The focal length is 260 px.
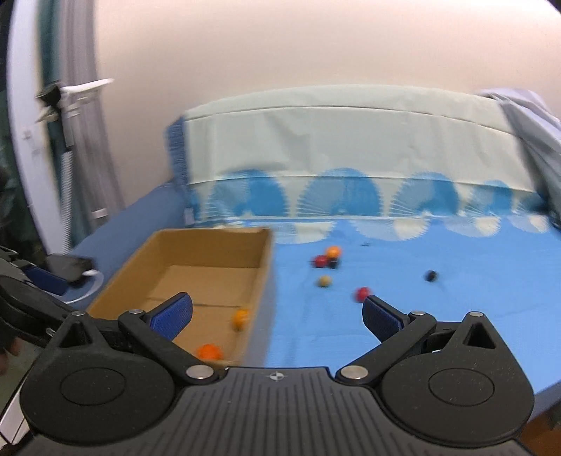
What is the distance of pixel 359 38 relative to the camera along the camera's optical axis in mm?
714

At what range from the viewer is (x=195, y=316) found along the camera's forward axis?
490 millimetres

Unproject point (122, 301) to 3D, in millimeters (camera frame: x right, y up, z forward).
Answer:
(-307, -130, 439)

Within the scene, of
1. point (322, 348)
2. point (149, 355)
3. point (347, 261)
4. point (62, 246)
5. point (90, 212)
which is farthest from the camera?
point (62, 246)

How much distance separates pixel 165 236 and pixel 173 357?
0.601m

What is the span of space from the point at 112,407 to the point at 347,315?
1.639 feet

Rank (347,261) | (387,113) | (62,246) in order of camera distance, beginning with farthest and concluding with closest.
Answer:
(62,246) → (387,113) → (347,261)

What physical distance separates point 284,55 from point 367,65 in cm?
30.4

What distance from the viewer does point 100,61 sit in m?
0.814

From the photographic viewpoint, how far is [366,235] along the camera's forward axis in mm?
734

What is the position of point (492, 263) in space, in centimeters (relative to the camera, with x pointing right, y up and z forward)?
(58.2, -7.9, 53.4)

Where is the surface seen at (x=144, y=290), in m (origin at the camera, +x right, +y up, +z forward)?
(-0.298, -0.125, 0.523)

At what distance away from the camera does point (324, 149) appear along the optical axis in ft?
2.555

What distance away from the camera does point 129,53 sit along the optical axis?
0.802 metres

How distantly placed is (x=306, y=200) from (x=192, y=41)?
77.3 cm

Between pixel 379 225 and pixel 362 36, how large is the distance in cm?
68.9

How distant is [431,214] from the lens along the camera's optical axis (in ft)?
2.586

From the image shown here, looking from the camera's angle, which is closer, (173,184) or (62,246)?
(173,184)

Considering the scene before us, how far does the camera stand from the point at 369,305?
121mm

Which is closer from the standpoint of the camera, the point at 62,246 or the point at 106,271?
the point at 106,271

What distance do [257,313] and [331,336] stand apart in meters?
0.171

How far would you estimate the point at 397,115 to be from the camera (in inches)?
28.30

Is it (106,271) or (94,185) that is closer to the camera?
(106,271)
